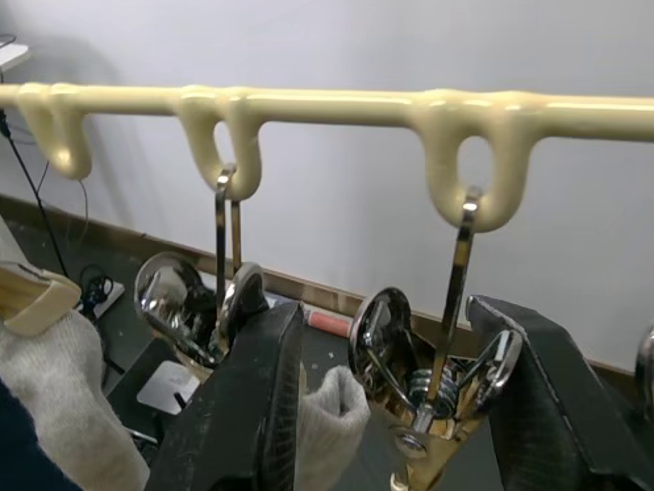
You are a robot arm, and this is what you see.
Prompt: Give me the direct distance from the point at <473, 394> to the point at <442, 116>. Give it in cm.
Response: 5

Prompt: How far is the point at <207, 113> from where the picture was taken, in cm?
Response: 11

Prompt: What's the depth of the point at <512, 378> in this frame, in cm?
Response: 8

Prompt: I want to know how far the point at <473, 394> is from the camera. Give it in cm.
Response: 8

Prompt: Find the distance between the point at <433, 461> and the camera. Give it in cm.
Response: 11

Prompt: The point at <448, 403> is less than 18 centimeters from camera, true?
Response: Yes

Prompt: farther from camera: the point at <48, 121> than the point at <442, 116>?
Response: Yes

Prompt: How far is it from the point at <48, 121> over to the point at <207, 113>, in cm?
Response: 5

